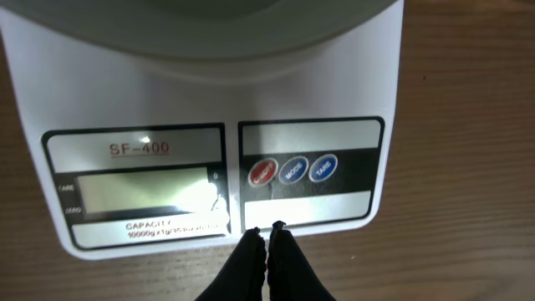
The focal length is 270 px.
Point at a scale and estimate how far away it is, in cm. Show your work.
Position in the image: (206, 115)
Edges: (23, 129), (391, 129)
Apparent span = 391 - 23 = 368 px
Real span ≈ 15.1 cm
Distance from the camera = focal length · real span / apparent span = 270 · 15.1 / 368 = 11.1 cm
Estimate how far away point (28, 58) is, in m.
0.09
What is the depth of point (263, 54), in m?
0.10
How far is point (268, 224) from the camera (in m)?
0.13
